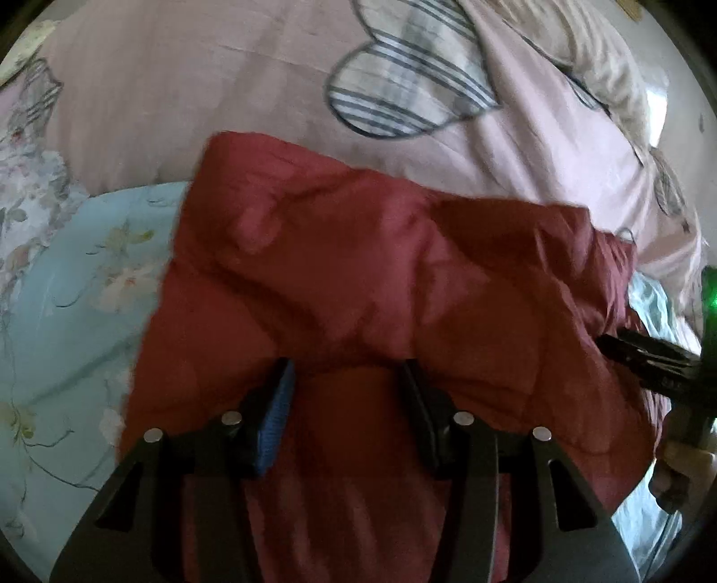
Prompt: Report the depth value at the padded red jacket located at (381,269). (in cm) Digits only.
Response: 12.8

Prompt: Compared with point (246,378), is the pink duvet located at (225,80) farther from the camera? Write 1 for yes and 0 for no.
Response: 1

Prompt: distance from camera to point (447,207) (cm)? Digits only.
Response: 16.6

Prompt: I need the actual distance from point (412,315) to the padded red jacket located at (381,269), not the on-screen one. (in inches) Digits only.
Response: 1.0

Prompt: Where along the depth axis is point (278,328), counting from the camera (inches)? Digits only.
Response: 4.9

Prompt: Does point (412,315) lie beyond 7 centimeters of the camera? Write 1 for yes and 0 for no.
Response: 1

